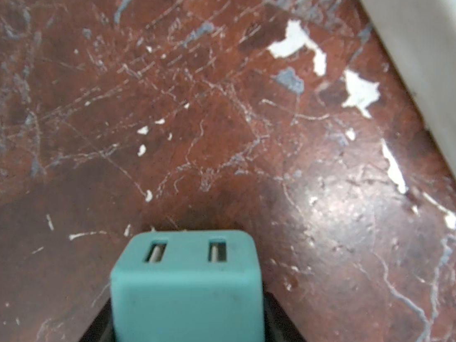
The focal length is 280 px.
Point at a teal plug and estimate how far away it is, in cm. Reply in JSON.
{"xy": [185, 280], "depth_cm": 7.1}
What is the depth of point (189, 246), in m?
0.082
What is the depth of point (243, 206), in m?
0.091
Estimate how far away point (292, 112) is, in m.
0.084
